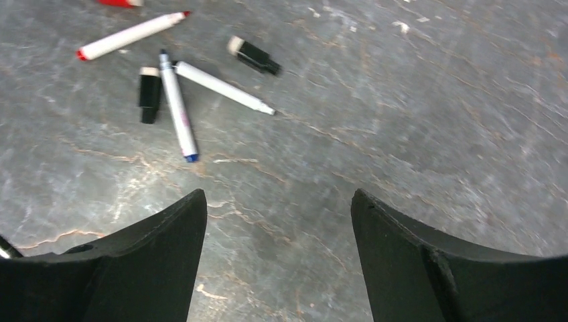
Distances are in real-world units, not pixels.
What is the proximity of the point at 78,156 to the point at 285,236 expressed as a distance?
0.547 feet

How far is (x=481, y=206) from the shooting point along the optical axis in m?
0.234

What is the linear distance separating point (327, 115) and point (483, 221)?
0.505 feet

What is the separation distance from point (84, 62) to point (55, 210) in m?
0.113

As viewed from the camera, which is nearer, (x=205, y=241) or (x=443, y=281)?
(x=443, y=281)

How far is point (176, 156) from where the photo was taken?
220 millimetres

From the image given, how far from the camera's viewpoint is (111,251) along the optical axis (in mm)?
71

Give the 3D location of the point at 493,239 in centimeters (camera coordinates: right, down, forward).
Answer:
(17.3, 6.4, 23.5)

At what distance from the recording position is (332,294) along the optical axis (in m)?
0.226

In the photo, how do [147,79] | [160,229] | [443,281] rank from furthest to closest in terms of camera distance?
[147,79] → [160,229] → [443,281]

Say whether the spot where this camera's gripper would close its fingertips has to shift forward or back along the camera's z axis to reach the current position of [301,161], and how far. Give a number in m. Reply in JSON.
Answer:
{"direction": "forward", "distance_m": 0.076}

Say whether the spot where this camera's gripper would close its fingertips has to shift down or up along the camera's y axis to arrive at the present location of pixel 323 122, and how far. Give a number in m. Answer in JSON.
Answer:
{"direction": "up", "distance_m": 0.048}

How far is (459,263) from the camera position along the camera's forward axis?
0.193 feet

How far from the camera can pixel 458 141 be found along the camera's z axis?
9.19 inches

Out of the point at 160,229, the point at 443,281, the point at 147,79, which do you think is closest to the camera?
the point at 443,281

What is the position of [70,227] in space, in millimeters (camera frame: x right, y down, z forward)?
(-158, 49, 214)

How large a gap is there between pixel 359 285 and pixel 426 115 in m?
0.145

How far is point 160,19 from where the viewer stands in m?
0.213

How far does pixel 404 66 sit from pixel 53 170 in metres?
0.282

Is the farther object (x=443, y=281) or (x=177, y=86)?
(x=177, y=86)

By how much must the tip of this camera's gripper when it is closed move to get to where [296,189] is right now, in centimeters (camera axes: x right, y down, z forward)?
(1.2, 0.5, 7.5)

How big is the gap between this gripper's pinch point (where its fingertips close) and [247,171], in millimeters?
78

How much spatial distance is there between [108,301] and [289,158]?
17.0 centimetres

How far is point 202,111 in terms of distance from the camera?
0.725ft

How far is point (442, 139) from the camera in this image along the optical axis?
23.3cm

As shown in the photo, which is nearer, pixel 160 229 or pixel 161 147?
pixel 160 229

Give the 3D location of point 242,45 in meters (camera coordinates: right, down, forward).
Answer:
(-0.030, -0.085, 0.212)
